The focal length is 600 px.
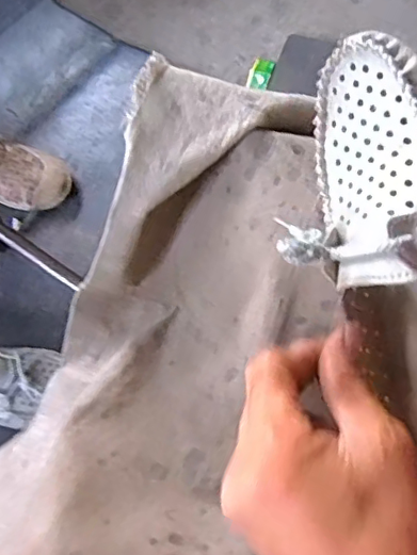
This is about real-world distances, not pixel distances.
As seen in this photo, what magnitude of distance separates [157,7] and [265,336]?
77.8 cm

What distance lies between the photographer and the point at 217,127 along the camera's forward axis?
1.212 feet

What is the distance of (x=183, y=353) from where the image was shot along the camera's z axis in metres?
0.431

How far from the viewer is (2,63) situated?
0.948 m

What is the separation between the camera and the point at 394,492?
0.817 ft

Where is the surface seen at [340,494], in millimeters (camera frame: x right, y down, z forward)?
(52, 83, 244)

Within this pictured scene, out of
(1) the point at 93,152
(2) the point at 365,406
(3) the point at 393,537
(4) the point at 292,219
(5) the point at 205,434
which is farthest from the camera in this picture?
(1) the point at 93,152

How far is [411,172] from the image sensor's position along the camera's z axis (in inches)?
10.53

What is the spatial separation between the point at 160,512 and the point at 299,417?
15.4 centimetres

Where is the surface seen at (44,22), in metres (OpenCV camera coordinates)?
(-0.267, -0.419, 0.968)

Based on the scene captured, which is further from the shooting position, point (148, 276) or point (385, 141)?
point (148, 276)

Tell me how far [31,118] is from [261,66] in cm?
36.2

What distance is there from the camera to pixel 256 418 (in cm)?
26.1

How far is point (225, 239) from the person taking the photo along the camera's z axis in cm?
38.8

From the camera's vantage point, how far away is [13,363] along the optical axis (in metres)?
0.729

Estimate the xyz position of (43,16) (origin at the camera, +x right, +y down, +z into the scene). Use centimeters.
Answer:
(-27.0, -43.1, 97.0)

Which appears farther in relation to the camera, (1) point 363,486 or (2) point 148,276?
(2) point 148,276

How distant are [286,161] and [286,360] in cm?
14.1

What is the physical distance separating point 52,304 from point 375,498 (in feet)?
2.060

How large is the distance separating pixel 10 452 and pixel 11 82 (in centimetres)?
67.3

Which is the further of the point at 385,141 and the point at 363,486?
the point at 385,141

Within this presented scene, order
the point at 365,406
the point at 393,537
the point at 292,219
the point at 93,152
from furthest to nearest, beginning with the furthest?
1. the point at 93,152
2. the point at 292,219
3. the point at 365,406
4. the point at 393,537

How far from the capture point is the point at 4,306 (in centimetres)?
81.8
